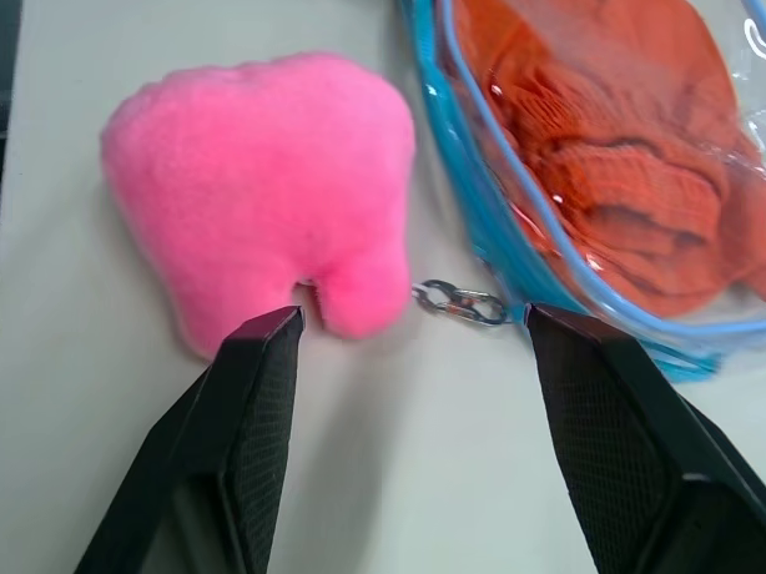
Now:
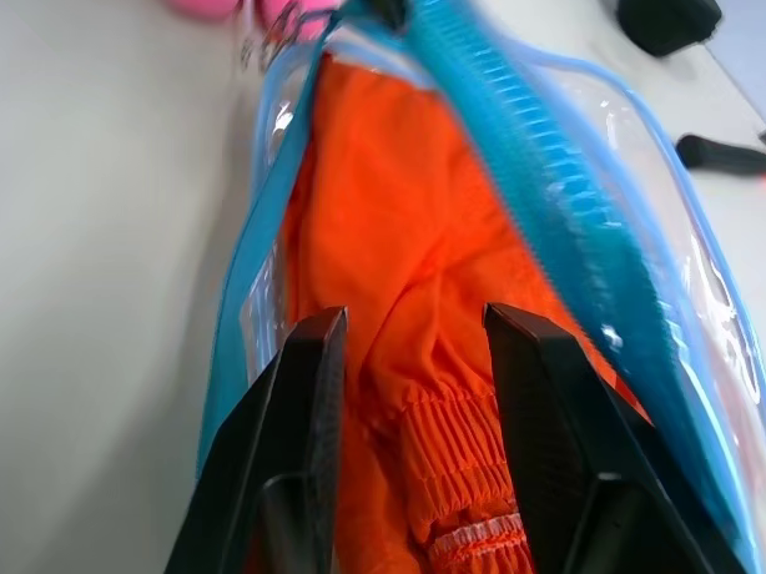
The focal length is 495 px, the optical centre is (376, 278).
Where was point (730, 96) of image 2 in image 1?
out of view
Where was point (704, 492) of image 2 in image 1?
on the gripper
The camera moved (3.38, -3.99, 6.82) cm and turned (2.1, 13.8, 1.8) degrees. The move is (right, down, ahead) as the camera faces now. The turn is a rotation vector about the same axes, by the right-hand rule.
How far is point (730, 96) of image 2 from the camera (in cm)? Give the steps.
Same point in image 1: out of view, so can't triangulate
Depth: about 51.5 cm
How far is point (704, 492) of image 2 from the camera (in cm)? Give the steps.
Same point in image 1: it moves with the camera, so can't triangulate
Depth: about 6.3 cm
